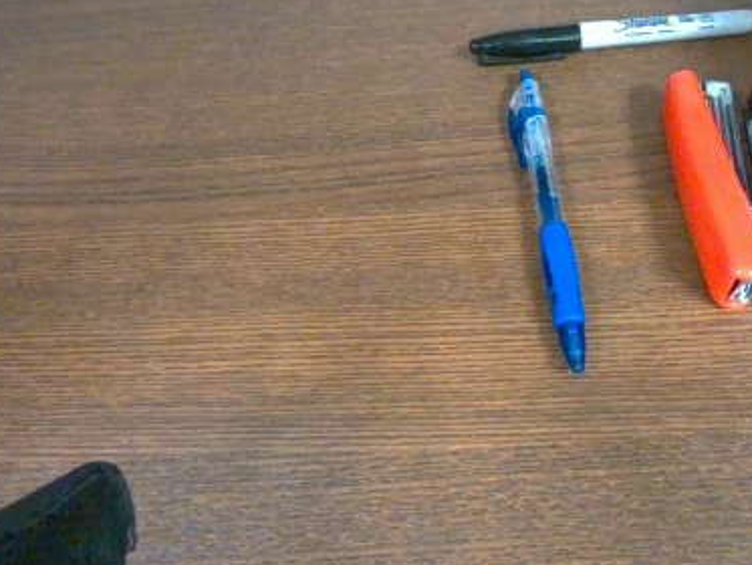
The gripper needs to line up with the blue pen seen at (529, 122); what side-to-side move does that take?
1.2 in to the right
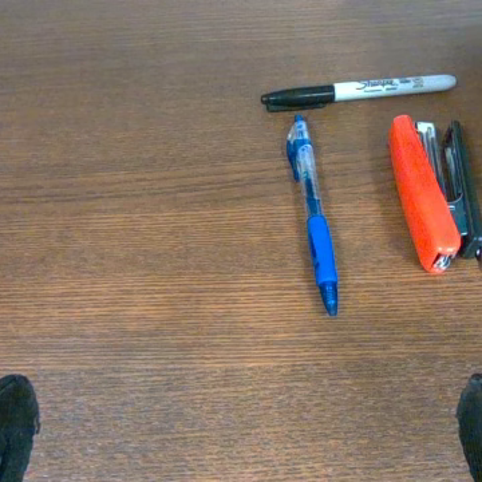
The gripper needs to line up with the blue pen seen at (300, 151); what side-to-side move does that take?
1.2 in to the right
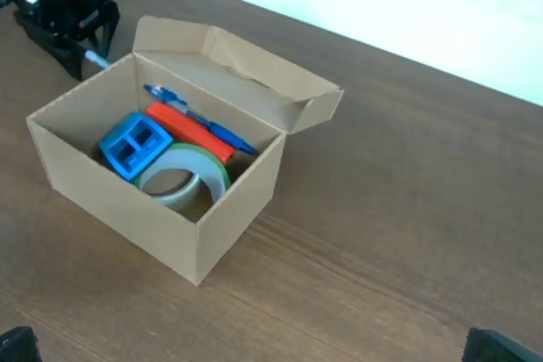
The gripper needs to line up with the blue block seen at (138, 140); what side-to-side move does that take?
4.4 in to the left
